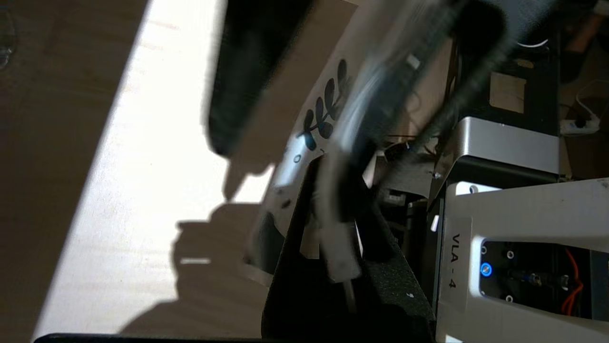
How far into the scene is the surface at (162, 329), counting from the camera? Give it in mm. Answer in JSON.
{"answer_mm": 196}
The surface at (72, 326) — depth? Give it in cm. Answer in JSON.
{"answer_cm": 18.4}
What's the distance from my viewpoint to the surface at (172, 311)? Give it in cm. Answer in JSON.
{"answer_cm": 19.9}
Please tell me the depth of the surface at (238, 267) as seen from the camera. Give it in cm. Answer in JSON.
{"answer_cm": 21.5}
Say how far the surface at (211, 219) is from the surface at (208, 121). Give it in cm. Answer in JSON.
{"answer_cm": 7.2}
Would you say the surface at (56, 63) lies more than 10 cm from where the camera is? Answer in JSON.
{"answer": true}
